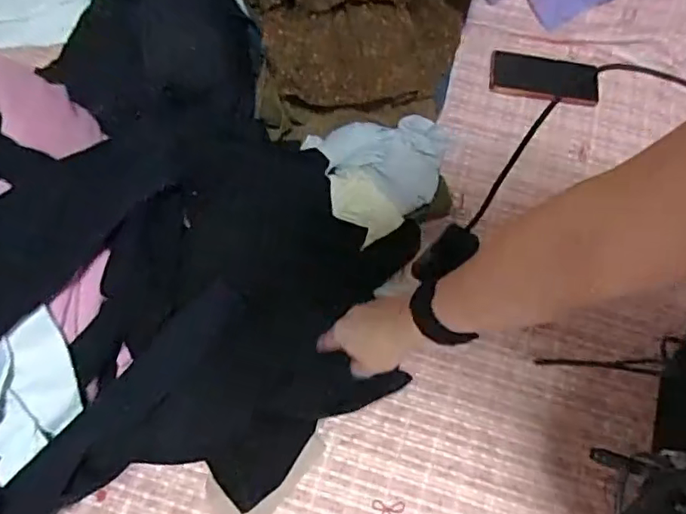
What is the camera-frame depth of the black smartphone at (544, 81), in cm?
86.5
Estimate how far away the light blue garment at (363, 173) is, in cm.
72.8
